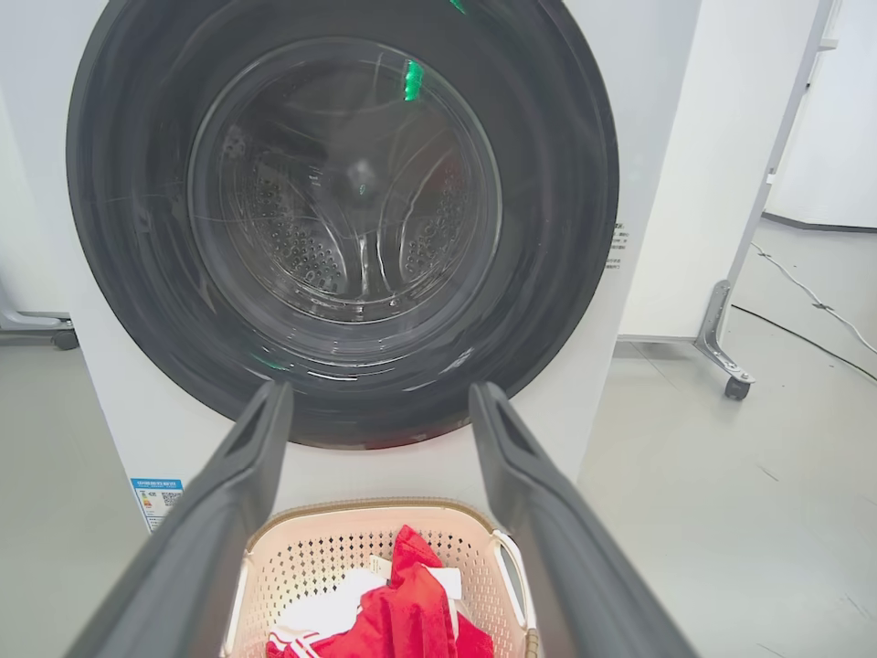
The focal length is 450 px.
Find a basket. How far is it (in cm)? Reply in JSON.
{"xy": [318, 540], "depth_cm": 50.8}
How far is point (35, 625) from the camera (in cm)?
49.0
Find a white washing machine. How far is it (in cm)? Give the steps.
Position in the image: (342, 176)
Edge pixels: (58, 261), (634, 261)
Apparent size = 634 - 58 = 576 px
Actual size: about 55.7 cm
Depth = focal length * actual size / apparent size = 450 * 55.7 / 576 = 43.5 cm
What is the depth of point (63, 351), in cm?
104.0
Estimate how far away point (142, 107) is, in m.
0.359
